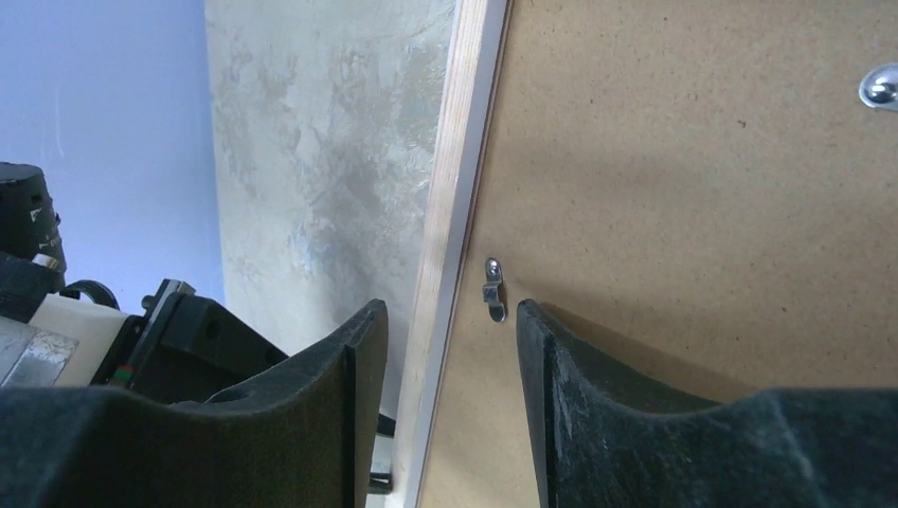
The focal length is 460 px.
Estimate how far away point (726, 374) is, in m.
0.115
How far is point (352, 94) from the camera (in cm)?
23.7
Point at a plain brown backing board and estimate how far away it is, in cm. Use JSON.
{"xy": [687, 209], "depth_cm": 11.7}
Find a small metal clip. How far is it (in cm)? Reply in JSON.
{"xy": [494, 270], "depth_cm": 16.9}
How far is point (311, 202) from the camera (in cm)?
29.4
